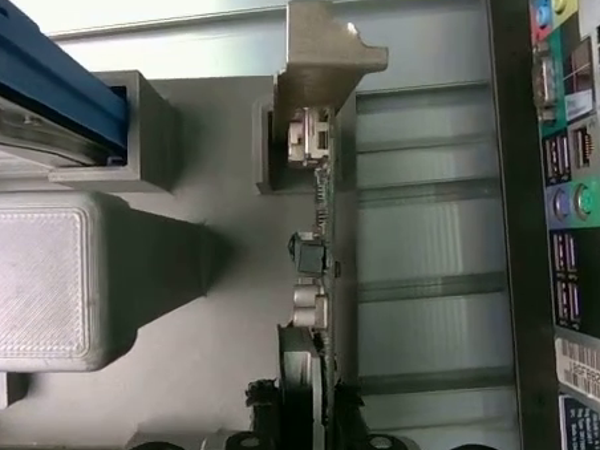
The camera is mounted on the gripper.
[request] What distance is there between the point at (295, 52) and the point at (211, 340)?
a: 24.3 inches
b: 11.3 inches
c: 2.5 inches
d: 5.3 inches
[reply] d
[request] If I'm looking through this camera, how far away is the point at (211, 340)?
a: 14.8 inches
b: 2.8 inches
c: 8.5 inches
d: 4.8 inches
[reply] c
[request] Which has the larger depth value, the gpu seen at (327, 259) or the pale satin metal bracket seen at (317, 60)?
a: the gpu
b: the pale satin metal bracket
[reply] a
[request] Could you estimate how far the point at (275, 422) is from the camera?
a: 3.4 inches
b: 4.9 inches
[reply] b
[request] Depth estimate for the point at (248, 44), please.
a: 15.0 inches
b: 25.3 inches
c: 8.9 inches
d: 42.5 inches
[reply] c
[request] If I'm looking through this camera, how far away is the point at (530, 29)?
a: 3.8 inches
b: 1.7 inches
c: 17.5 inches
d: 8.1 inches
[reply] d
